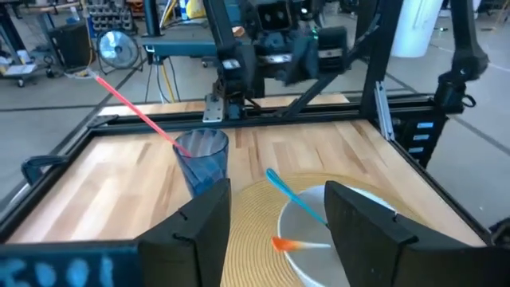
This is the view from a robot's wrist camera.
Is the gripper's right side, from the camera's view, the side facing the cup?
no
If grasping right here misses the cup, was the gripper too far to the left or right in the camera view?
right
